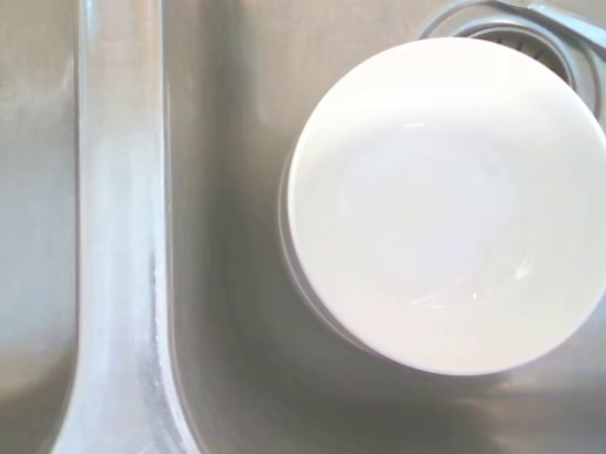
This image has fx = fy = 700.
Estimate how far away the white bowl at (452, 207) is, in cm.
30.6
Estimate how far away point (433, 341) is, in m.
0.310
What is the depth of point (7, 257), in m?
0.403
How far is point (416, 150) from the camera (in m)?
0.329
